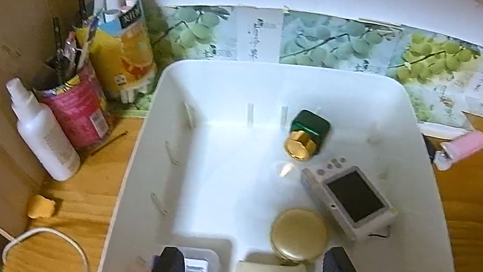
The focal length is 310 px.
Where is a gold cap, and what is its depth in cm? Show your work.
Pixel: (301, 147)
Opposite edges: (289, 134), (311, 156)
Apparent size = √((311 − 289)² + (156 − 134)²) = 31 px
Real size ≈ 3.2 cm
Distance from the camera = focal length × real size / apparent size = 310 × 3.2 / 31 = 32.0 cm
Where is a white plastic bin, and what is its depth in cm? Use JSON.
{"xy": [425, 161], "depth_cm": 24.4}
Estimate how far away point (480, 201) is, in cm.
30.5
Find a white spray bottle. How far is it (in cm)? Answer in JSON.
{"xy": [42, 136], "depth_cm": 25.2}
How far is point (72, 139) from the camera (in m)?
0.309
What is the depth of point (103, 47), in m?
0.290
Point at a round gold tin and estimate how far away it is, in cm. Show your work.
Pixel: (297, 235)
Opposite edges: (269, 233), (328, 237)
Apparent size = √((328 − 269)² + (237 − 233)²) = 59 px
Real size ≈ 5.3 cm
Distance from the camera = focal length × real size / apparent size = 310 × 5.3 / 59 = 27.8 cm
